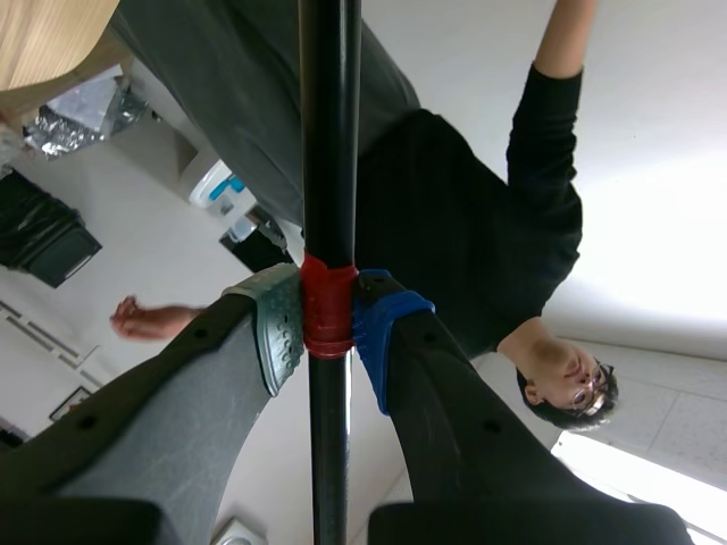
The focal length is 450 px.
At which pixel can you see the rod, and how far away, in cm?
[329, 136], 10.4 cm

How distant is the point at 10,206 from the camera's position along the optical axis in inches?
69.58

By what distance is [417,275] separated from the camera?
791mm

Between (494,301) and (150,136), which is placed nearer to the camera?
(494,301)

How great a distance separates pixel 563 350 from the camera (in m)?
0.774

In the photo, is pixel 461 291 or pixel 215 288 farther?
pixel 215 288

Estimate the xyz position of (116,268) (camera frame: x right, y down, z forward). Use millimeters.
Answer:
(-1289, -8, 2233)

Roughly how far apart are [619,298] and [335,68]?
226.9 cm

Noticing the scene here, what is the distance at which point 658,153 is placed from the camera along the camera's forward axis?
1375 mm

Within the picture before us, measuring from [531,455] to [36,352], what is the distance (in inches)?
112.11

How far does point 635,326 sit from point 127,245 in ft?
8.314

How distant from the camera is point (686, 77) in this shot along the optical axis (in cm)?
115.6

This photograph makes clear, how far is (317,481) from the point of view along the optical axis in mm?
144

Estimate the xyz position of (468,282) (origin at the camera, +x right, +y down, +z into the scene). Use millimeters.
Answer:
(172, 21, 786)

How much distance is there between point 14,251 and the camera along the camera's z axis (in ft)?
5.912

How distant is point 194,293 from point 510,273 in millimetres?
2035

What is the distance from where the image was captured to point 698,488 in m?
1.567

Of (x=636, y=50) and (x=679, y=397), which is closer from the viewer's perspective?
(x=636, y=50)
